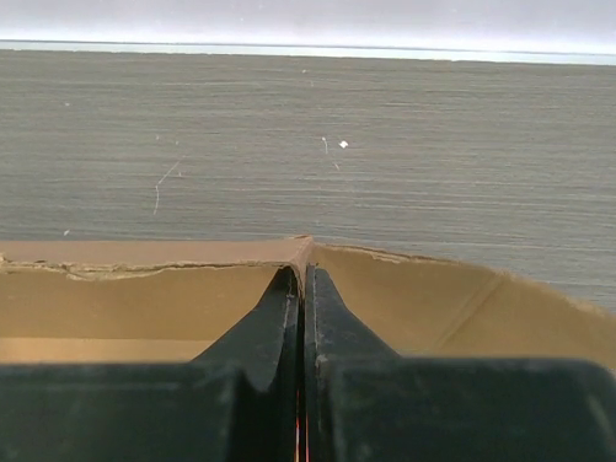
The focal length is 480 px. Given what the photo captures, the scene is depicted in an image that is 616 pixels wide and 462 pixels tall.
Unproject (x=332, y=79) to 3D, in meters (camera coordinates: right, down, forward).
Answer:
(0.025, -0.152, 0.479)

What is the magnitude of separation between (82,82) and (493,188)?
0.420 metres

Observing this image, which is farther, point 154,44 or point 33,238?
point 154,44

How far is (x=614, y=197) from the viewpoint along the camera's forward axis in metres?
0.412

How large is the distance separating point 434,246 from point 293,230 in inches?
4.71

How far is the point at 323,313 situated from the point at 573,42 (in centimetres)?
49.6

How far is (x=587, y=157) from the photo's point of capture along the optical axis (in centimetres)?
42.8

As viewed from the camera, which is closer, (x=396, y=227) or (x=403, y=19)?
(x=396, y=227)

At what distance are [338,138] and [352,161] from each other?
0.093ft

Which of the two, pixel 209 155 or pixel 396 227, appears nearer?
pixel 396 227

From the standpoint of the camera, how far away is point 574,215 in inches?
16.02

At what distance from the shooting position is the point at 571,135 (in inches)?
17.24

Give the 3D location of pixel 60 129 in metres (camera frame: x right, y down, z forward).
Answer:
(-0.245, -0.101, 0.472)

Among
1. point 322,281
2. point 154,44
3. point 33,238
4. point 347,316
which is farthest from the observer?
point 154,44

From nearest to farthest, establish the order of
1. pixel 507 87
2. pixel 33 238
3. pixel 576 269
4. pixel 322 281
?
pixel 322 281
pixel 576 269
pixel 33 238
pixel 507 87

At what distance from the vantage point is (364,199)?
0.424m

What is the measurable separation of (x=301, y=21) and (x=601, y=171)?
317 millimetres

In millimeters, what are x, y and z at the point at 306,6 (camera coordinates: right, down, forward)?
(-1, -221, 468)

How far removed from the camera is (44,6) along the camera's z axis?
49.7 centimetres

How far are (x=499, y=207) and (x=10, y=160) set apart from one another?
0.458 meters

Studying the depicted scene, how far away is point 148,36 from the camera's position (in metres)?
0.513

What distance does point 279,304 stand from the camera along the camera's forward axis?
110 mm

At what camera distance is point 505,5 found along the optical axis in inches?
17.57
